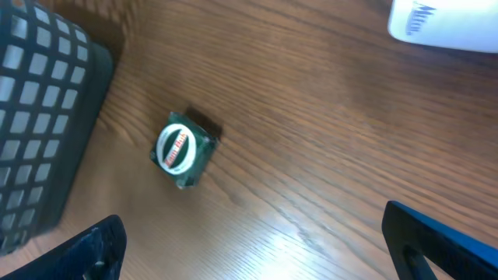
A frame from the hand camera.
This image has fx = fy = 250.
What 3D move, in the hand's own frame, puts the fingertips on the dark grid basket at column 56, row 67?
left: 222 mm; up: 27 mm; forward: 224 mm
left or right to line up w/ the dark green Zam-Buk box at column 182, row 151?
left
What distance separates the dark green Zam-Buk box at column 182, row 151 from the camera?
274 mm
